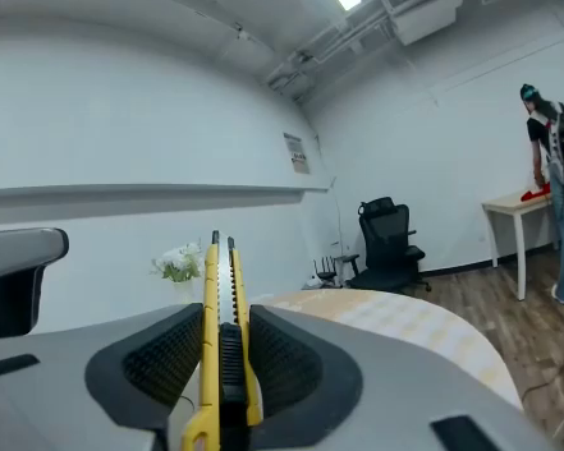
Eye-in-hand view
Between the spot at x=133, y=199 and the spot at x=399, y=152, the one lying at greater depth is the spot at x=399, y=152.
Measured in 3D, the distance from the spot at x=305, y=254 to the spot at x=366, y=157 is 151 cm.
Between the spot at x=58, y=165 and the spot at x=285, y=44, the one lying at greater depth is the spot at x=285, y=44.
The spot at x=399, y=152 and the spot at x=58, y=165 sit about 313 cm from each other.
